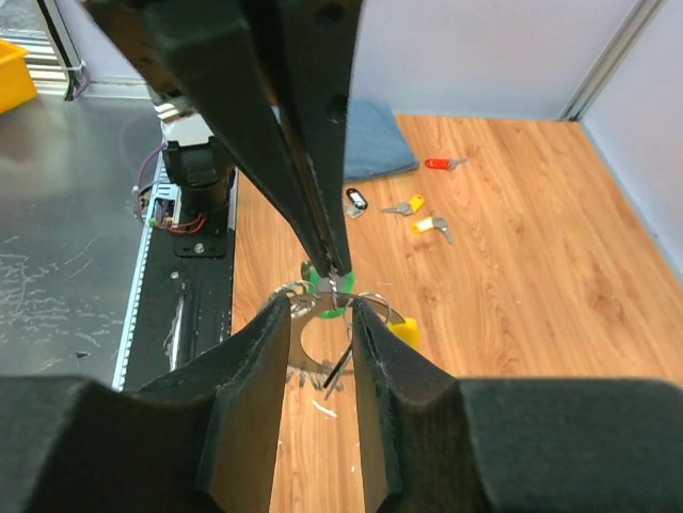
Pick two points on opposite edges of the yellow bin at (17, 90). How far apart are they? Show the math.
Actual span ~ 9.0 cm
Edge pixels: (18, 46), (18, 104)
Apparent span = 104 - 46 = 58 px
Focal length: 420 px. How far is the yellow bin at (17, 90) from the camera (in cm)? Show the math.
Distance from the camera = focal length * actual span / apparent span = 420 * 9.0 / 58 = 65.2 cm
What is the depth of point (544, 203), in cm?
73.6
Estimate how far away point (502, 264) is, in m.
0.646
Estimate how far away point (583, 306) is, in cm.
62.0
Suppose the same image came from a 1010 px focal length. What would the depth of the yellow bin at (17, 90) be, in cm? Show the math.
Distance from the camera = focal length * actual span / apparent span = 1010 * 9.0 / 58 = 156.7 cm
